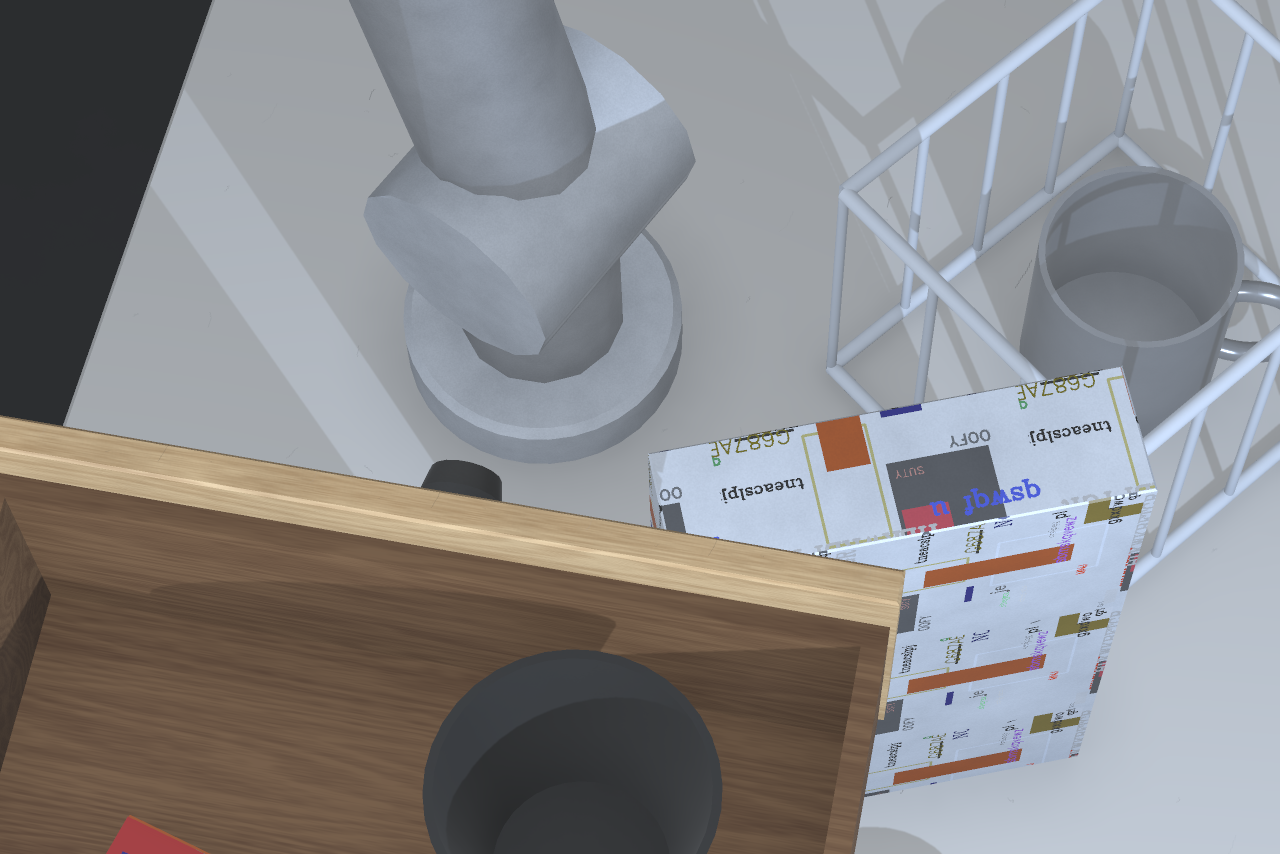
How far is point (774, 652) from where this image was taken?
1.06 meters

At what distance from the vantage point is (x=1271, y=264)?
1.61 meters

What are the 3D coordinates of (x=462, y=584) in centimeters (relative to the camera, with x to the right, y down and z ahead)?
(-5.6, 5.0, 106.3)

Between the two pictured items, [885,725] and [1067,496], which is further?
[885,725]

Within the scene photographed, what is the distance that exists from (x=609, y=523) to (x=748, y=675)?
81mm

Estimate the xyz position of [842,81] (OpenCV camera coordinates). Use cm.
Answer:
(10.0, -17.0, 165.3)

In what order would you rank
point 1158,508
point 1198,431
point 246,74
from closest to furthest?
point 1198,431 → point 1158,508 → point 246,74

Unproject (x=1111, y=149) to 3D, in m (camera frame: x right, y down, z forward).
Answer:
(0.228, -0.134, 1.627)

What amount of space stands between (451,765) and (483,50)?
0.38m

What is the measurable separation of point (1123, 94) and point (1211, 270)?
104mm

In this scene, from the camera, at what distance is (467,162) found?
54.50 inches

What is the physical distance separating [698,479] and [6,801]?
0.929ft

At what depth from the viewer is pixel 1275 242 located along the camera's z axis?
5.287ft

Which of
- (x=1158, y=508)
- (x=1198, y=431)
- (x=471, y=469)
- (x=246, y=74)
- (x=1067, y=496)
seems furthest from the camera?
(x=246, y=74)

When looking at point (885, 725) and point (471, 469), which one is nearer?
point (471, 469)

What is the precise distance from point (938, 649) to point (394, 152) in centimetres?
44.2

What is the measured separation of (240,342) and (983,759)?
1.334ft

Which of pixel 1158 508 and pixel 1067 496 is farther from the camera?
pixel 1158 508

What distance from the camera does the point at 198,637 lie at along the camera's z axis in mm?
1140

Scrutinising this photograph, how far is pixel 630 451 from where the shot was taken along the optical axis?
5.157 feet

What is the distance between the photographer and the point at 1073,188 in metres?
1.51

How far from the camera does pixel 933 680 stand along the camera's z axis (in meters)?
1.38

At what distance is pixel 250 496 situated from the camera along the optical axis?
1.05m
